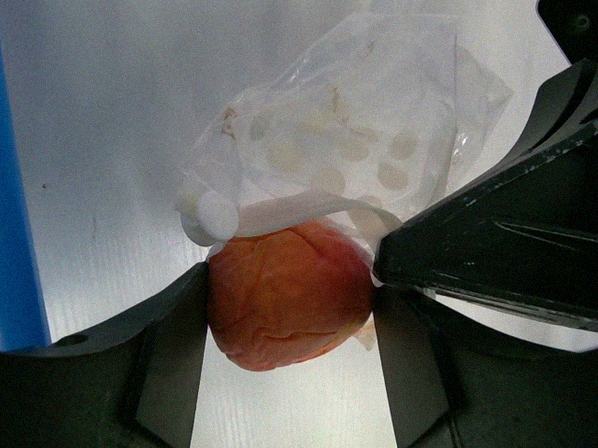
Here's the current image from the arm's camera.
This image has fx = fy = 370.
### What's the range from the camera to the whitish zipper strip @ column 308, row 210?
About 122 mm from the camera.

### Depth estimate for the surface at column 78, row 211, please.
About 198 mm.

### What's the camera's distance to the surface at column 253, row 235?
122 mm from the camera.

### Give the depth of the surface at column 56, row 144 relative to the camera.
About 185 mm.

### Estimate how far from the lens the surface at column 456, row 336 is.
77 mm, roughly.

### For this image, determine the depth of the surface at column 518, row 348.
Somewhere near 67 mm.

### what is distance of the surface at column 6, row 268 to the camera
87 mm.

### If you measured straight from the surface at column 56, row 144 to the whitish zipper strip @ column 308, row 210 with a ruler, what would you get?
About 148 mm apart.

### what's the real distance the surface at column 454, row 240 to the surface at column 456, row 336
I get 30 mm.

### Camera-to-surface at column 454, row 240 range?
Maybe 99 mm.

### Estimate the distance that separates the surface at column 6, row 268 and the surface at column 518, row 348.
It's about 114 mm.

